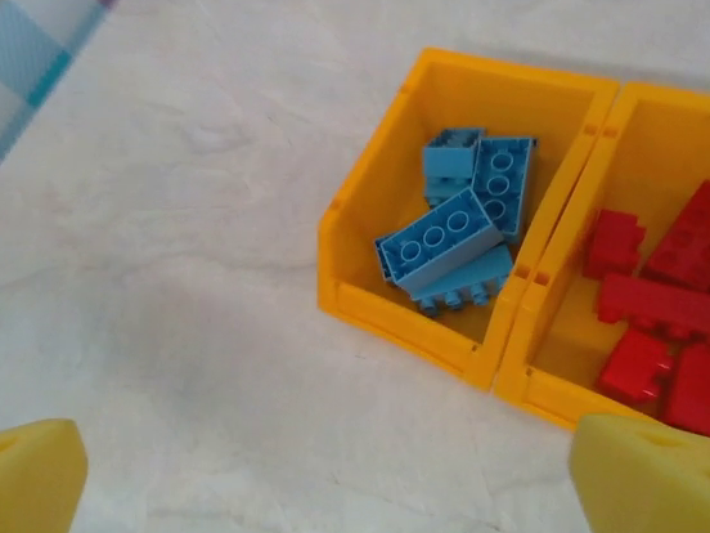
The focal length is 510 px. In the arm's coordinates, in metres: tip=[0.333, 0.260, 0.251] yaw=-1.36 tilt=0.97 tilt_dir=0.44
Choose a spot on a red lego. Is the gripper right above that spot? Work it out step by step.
Red lego: pixel (616, 234)
Going straight down, the gripper lands at: (456, 490)
Offset right in the image ≈ 0.109 m
Offset up in the image ≈ 0.126 m
Image right, in the arm's axes = (cos(yaw), sin(yaw)) = (cos(-1.36), sin(-1.36)) = (0.209, -0.978)
Image up, in the arm's axes = (-sin(yaw), cos(yaw)) = (0.978, 0.209)
Move = offset right × image right + offset up × image up = 0.109 × (0.209, -0.978) + 0.126 × (0.978, 0.209) = (0.146, -0.080) m
Goal = tip + move = (0.333, 0.260) + (0.146, -0.080) = (0.479, 0.180) m
Distance to move = √(0.146² + (-0.080)²) = 0.166 m
Lined up (within 0.02 m)? 0.166 ≥ 0.02, so no
